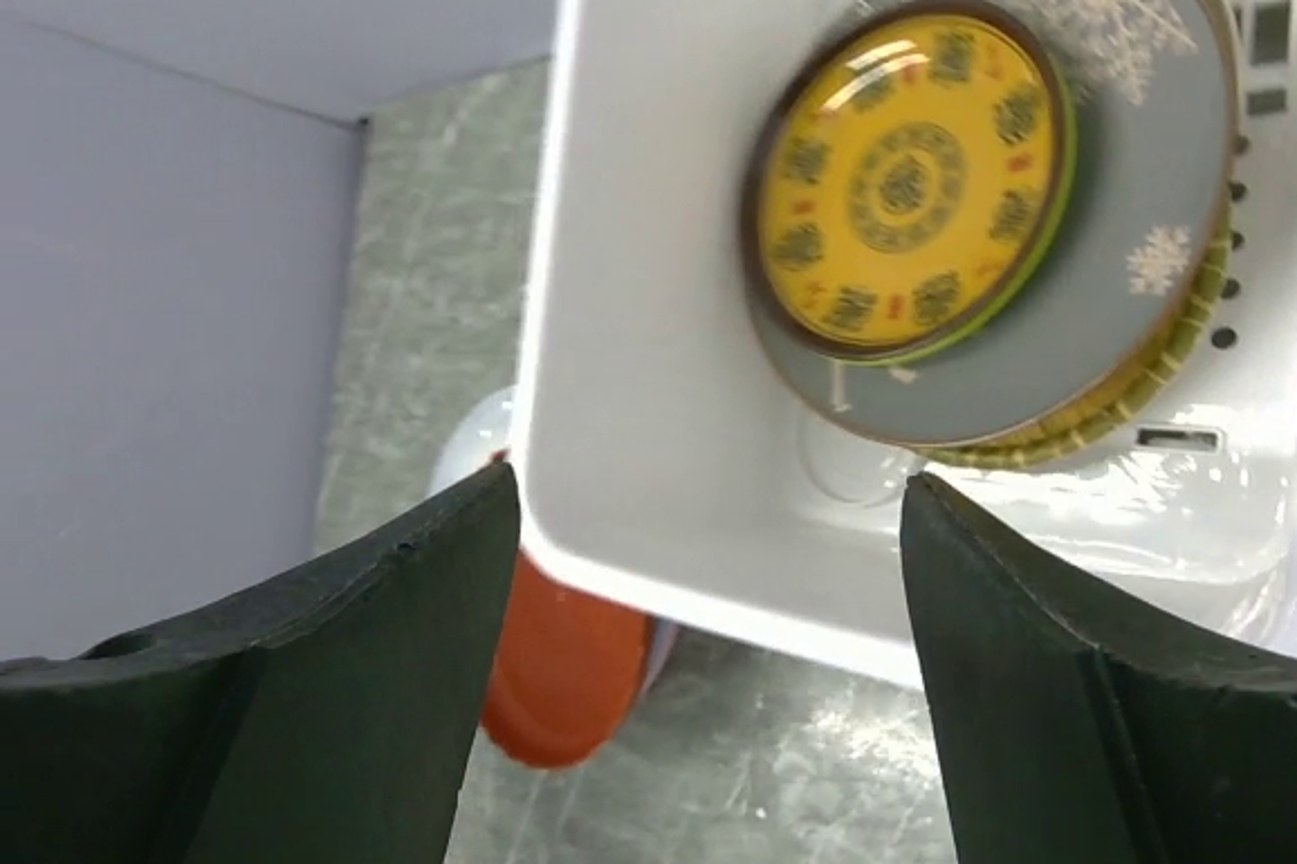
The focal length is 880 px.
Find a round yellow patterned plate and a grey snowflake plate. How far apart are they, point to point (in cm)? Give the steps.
Round yellow patterned plate: pixel (909, 173), depth ≈ 36.3 cm
Grey snowflake plate: pixel (1129, 10), depth ≈ 30.9 cm
Gap across the image ≈ 8.2 cm
Depth gap = 36.3 - 30.9 = 5.4 cm
Straight-line distance = √(gap across the image² + depth gap²) = √(8.2² + 5.4²) = 9.8 cm
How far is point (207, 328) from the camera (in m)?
0.746
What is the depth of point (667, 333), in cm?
39.2
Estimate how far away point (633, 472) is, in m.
0.377
